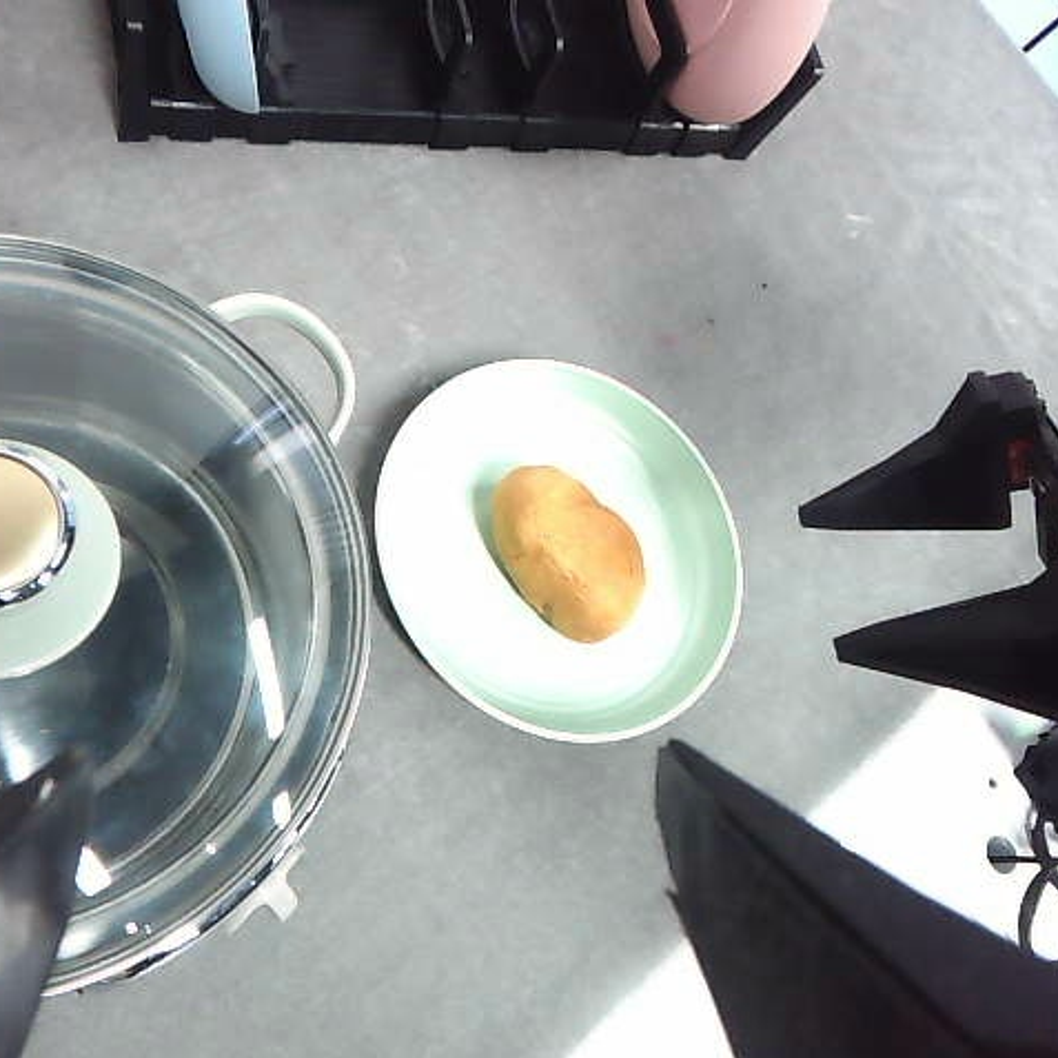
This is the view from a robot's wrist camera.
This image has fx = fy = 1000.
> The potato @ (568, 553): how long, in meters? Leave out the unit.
0.094
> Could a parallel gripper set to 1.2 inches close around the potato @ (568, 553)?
No.
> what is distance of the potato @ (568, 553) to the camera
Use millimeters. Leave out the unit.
490
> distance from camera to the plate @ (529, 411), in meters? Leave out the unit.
0.555
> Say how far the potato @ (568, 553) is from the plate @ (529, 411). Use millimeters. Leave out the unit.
101
